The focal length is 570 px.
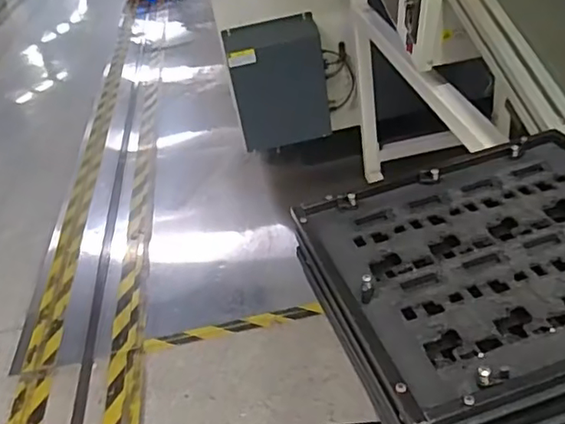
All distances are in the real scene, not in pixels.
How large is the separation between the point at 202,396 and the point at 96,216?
949mm

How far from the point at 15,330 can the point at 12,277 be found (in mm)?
258

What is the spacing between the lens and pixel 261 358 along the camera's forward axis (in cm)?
140.4

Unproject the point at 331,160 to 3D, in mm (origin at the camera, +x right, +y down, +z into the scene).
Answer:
(175, -183, 2046)

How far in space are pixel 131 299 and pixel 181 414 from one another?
45.7 centimetres

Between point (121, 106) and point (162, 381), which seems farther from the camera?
point (121, 106)

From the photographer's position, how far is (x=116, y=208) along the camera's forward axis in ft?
6.86

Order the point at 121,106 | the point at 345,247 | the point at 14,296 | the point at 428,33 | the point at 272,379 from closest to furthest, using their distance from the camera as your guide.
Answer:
the point at 345,247 < the point at 428,33 < the point at 272,379 < the point at 14,296 < the point at 121,106

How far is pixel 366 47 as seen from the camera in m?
1.52

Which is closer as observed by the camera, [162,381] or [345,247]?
[345,247]

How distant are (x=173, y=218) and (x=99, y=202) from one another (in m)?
0.36

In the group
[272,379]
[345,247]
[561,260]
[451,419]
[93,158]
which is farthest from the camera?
[93,158]

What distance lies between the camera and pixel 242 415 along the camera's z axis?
4.252 ft

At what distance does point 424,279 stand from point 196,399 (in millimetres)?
1007

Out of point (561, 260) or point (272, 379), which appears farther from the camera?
point (272, 379)

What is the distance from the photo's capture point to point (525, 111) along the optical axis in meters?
0.69

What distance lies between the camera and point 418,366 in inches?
15.79

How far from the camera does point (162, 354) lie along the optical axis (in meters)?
1.46

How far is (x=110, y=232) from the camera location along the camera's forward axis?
1970 mm

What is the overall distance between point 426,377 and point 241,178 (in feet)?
5.60

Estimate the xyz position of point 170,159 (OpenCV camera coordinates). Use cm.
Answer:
(-44.6, -20.8, 227.3)

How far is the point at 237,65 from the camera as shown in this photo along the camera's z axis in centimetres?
174.6

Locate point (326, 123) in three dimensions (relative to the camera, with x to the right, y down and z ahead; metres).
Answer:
(0.142, -0.289, 1.861)
